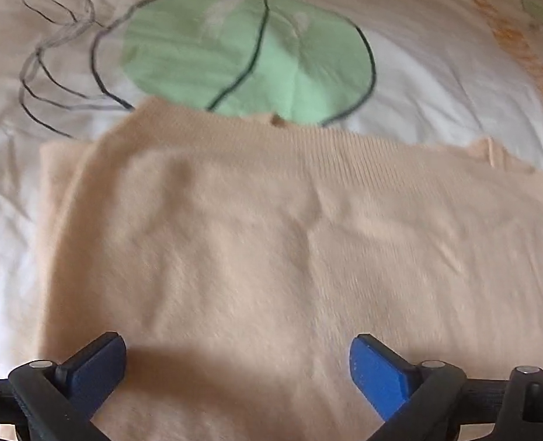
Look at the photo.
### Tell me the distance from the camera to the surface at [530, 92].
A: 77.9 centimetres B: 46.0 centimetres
B

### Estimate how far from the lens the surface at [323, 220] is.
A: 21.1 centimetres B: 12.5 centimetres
A

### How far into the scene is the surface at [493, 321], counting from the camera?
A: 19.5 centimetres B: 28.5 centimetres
A

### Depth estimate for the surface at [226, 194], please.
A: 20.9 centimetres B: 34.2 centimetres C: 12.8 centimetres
A

